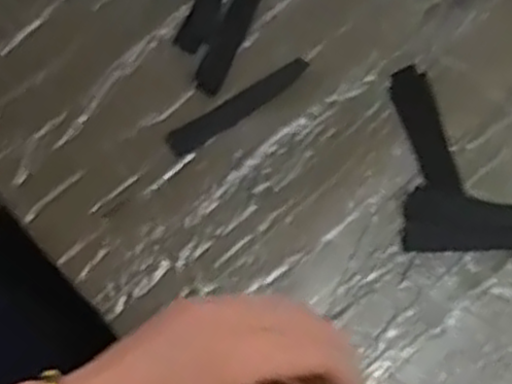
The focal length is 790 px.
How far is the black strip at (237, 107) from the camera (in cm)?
45.3
